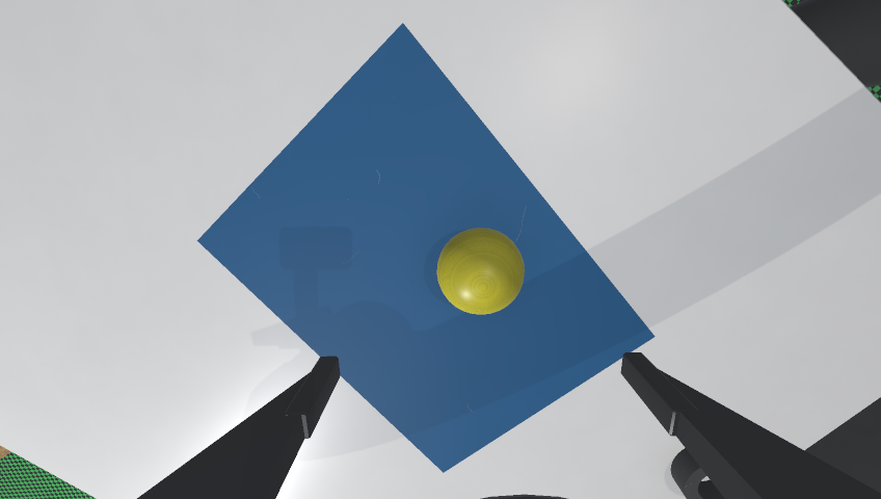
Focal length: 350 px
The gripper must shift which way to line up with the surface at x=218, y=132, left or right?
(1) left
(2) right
1
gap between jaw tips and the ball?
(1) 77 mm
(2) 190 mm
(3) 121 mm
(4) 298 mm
1
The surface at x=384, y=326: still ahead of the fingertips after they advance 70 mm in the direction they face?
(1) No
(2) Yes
2
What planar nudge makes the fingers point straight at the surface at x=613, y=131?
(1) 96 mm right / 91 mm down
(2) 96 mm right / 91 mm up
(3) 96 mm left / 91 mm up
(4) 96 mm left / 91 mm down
2
